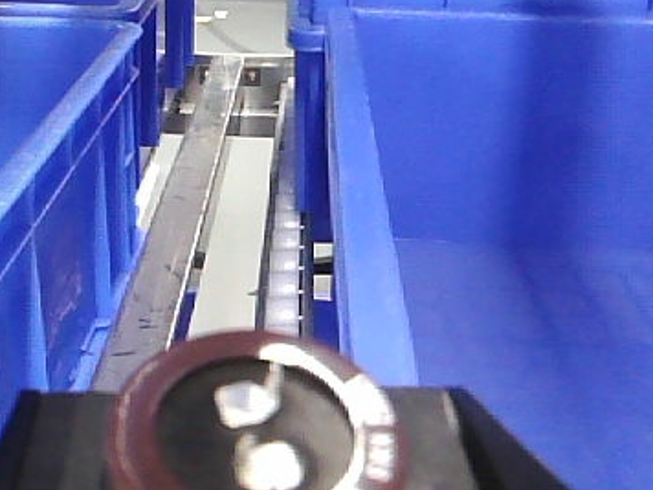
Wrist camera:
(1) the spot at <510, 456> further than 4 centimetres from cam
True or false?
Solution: True
